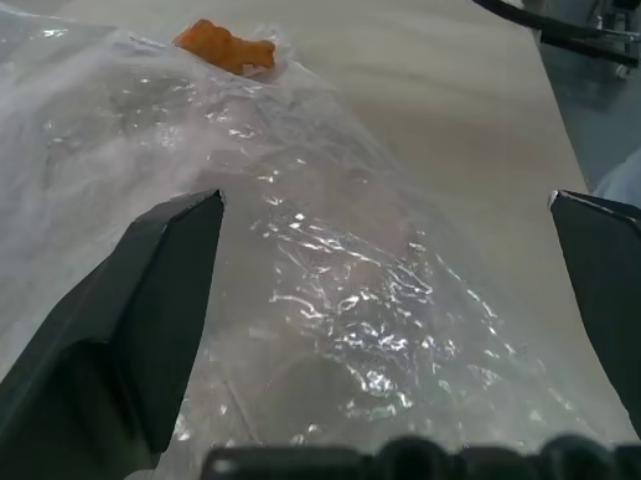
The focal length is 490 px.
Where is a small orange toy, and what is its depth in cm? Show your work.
Pixel: (206, 40)
Edge pixels: (181, 33), (273, 64)
Size in pixels = √((273 - 181)² + (64 - 33)²) = 97 px
True size ≈ 5.4 cm
Depth = focal length × true size / size in pixels = 490 × 5.4 / 97 = 27.3 cm
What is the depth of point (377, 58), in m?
0.326
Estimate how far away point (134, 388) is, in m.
0.062
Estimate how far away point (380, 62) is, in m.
0.324
